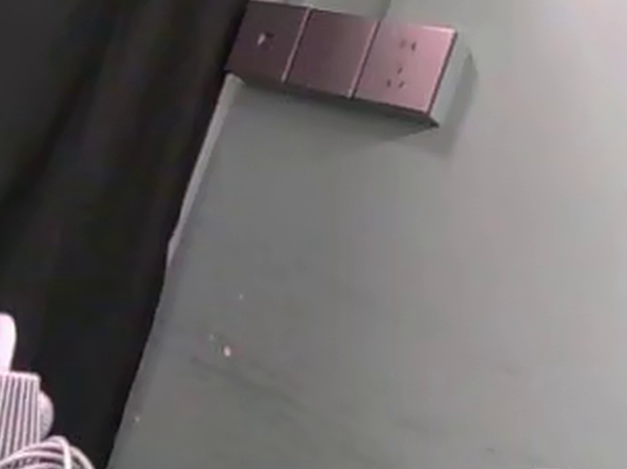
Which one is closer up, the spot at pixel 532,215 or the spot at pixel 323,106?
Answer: the spot at pixel 532,215
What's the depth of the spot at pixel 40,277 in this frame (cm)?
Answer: around 87.6cm
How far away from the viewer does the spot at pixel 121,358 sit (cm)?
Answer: around 91.1cm
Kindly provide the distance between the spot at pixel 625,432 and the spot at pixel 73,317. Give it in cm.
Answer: around 56.9cm
